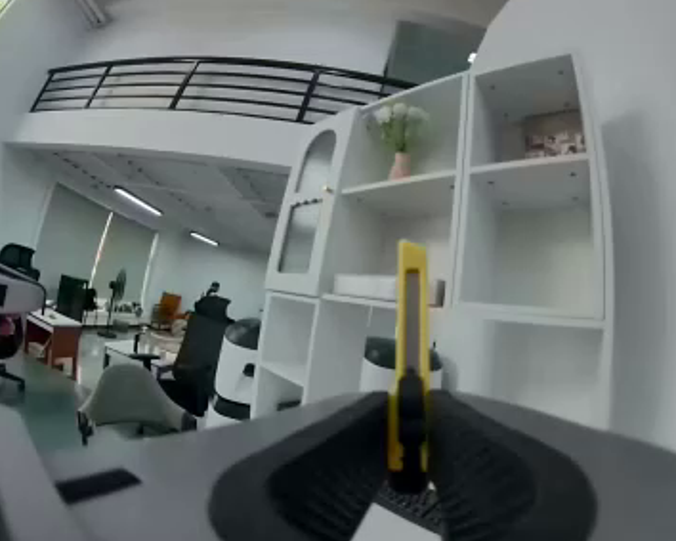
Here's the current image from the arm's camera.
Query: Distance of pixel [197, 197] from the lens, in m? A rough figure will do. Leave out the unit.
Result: 4.2
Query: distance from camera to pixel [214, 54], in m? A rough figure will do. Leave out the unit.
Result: 3.1
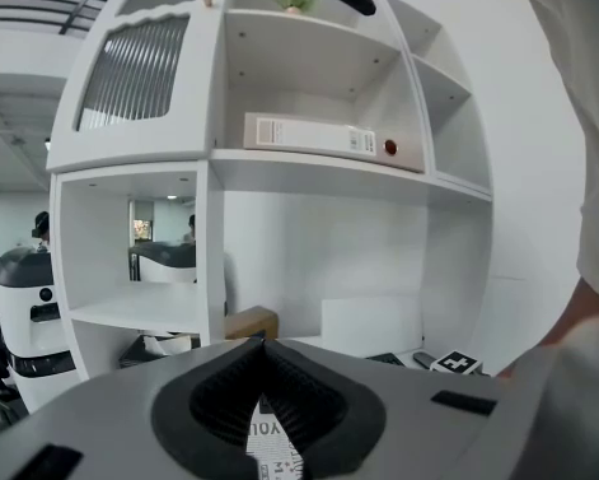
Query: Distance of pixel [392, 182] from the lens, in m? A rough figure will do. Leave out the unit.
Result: 0.4
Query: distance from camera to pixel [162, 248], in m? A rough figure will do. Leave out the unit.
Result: 0.9
